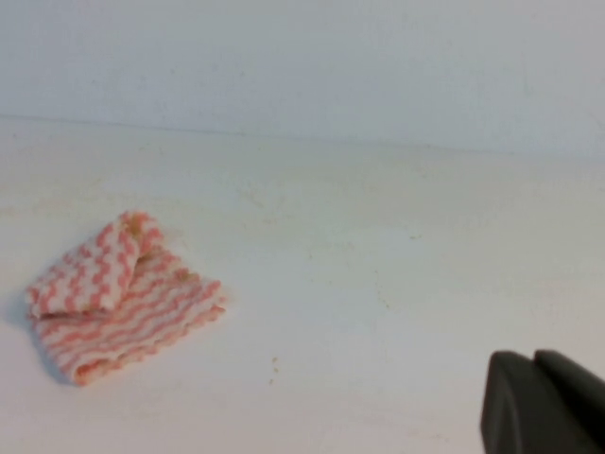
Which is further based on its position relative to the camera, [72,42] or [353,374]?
[72,42]

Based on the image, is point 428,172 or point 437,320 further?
point 428,172

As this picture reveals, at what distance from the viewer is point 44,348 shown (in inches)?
12.50

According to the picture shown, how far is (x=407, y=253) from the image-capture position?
410mm

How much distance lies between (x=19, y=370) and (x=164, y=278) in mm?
99

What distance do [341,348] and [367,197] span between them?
0.175 m

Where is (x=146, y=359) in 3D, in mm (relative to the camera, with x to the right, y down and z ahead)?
(-83, 71, 321)

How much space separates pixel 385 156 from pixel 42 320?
0.329m

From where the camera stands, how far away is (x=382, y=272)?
0.392 meters

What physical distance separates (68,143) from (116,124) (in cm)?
5.5

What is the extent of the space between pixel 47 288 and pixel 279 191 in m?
0.210

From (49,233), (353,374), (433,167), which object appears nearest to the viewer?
(353,374)

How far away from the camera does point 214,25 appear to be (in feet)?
1.679

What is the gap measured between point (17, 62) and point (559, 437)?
588 millimetres

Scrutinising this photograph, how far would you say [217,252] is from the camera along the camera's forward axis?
0.409 meters

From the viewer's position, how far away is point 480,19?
48.6cm

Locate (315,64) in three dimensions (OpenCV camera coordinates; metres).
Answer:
(0.019, -0.155, 0.523)

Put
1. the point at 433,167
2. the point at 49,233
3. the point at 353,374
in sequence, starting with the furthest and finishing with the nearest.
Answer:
1. the point at 433,167
2. the point at 49,233
3. the point at 353,374

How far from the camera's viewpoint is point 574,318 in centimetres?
35.8

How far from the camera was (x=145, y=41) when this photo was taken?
52.6cm

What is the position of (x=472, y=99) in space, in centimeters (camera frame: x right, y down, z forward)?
(16.1, -12.2, 52.4)

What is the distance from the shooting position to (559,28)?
1.572ft
